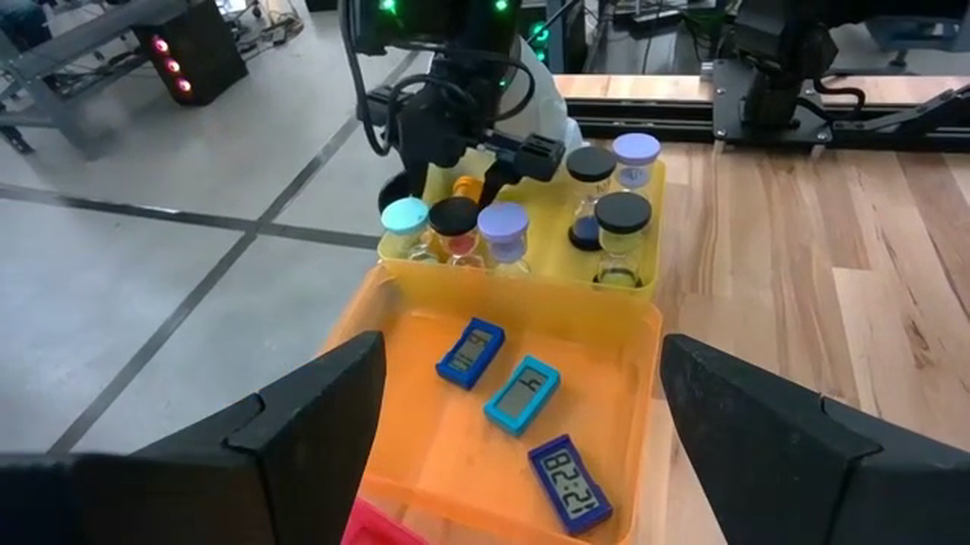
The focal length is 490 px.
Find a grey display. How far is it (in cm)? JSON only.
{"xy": [578, 498], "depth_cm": 33.7}
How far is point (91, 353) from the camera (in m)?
1.717
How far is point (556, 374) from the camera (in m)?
0.402
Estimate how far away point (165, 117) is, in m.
3.036
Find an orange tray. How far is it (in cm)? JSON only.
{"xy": [449, 468], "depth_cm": 37.8}
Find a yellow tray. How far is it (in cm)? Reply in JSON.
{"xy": [556, 262], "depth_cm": 51.4}
